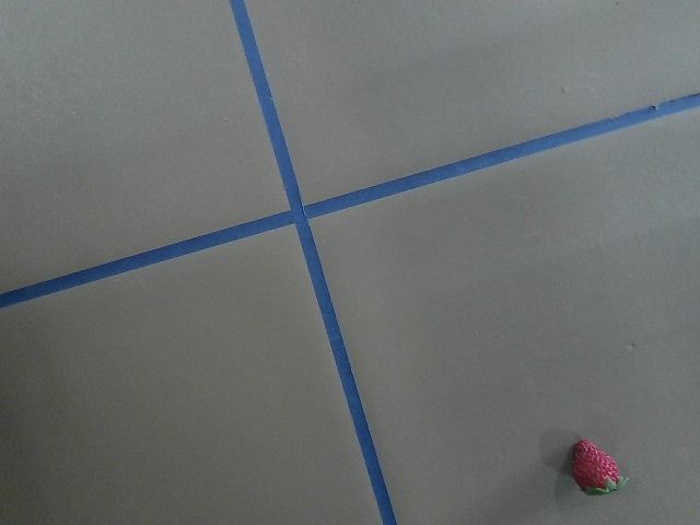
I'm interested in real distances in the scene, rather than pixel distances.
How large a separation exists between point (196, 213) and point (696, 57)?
37.7cm

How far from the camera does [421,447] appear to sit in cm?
37.3

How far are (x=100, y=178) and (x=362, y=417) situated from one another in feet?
0.838

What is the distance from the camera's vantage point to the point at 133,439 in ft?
1.215

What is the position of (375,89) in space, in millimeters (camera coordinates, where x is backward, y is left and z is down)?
(-363, -18, -126)

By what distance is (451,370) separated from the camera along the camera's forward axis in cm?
37.0

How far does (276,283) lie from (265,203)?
5.8 centimetres

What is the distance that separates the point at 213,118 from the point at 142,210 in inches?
3.28

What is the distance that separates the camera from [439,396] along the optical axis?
0.371m

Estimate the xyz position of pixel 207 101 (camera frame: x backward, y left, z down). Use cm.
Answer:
(-36.3, 10.2, -11.7)

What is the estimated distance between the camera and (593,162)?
366 millimetres

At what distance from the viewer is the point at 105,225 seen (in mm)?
365

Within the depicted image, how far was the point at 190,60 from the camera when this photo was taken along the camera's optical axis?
362 mm

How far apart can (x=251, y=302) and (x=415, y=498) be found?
18.8 centimetres

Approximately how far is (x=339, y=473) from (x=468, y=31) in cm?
33.2

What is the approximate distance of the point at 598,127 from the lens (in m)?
0.365

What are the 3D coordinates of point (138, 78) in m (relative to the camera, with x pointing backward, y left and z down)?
(-0.362, 0.151, -0.133)

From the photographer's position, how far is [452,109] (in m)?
0.364
